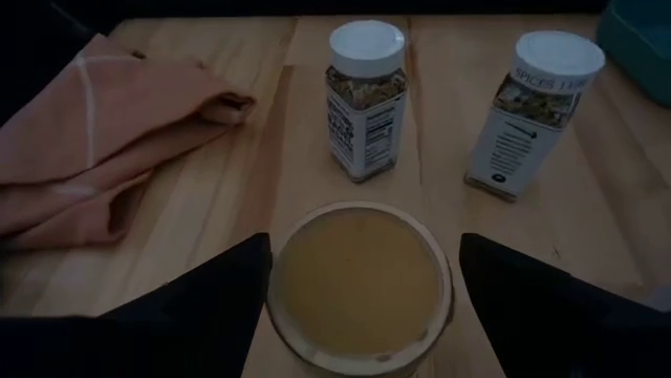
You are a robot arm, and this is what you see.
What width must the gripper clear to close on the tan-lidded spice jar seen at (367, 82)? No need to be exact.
From the image, the width of the tan-lidded spice jar seen at (367, 82) is estimated at 5 centimeters.

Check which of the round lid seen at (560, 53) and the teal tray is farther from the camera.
Between the round lid seen at (560, 53) and the teal tray, the one lying at greater depth is the teal tray.

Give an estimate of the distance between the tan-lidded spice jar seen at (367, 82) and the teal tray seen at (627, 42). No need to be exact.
The real-world distance between the tan-lidded spice jar seen at (367, 82) and the teal tray seen at (627, 42) is approximately 30 centimeters.

